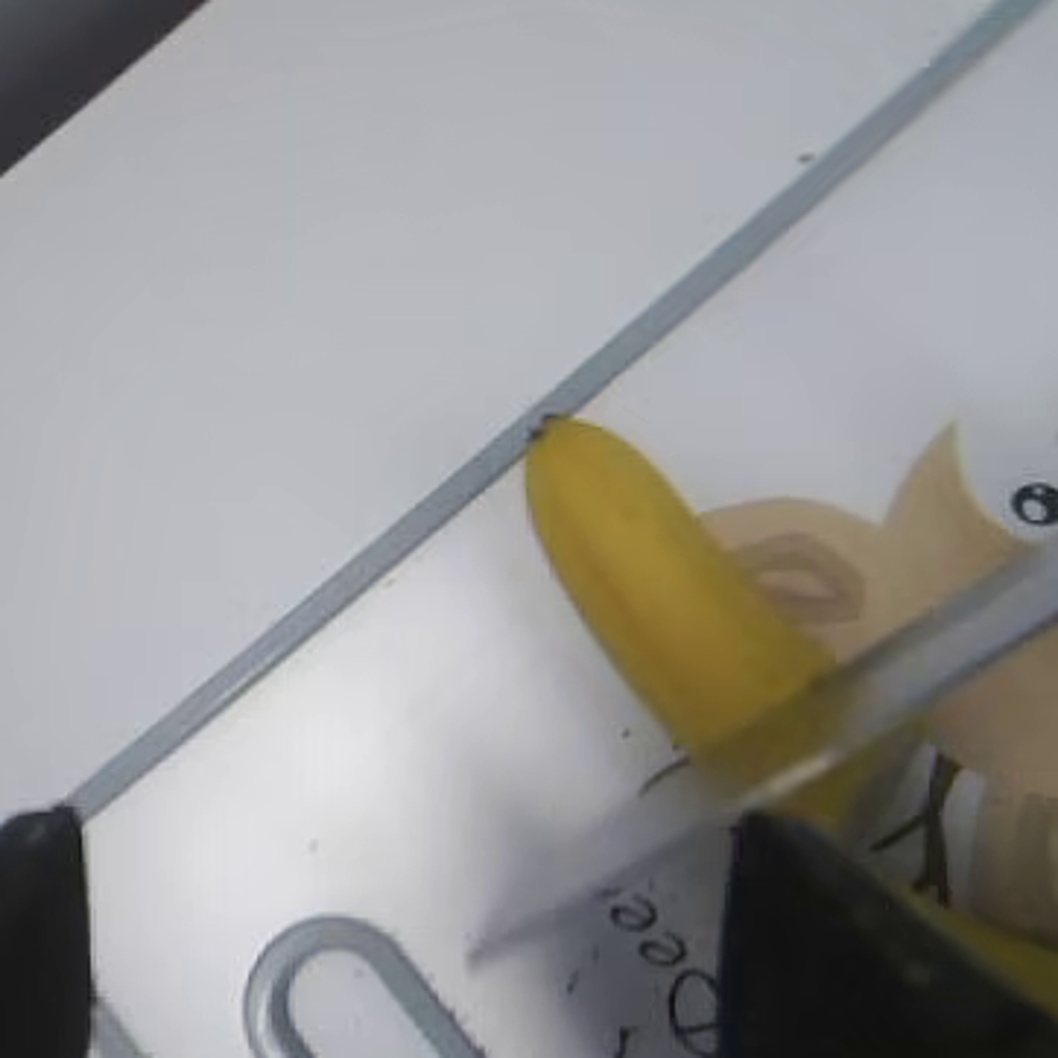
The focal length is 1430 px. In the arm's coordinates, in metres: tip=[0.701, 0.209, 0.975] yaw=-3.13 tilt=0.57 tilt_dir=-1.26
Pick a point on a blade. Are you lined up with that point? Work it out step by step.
Blade: at (954, 653)
Where the gripper would land: (548, 853)
Gap right in the image ≈ 0.083 m
Gap up in the image ≈ 0.042 m
Image right, in the arm's axes = (cos(yaw), sin(yaw)) = (cos(-3.13), sin(-3.13)) = (-1.000, -0.012)
Image up, in the arm's axes = (-sin(yaw), cos(yaw)) = (0.012, -1.000)
Move = gap right × image right + gap up × image up = 0.083 × (-1.000, -0.012) + 0.042 × (0.012, -1.000) = (-0.082, -0.043) m
New position = tip + move = (0.701, 0.209) + (-0.082, -0.043) = (0.619, 0.166) m
Length of the move = √((-0.082)² + (-0.043)²) = 0.093 m
Lined up (within 0.02 m)? 0.093 ≥ 0.02, so no
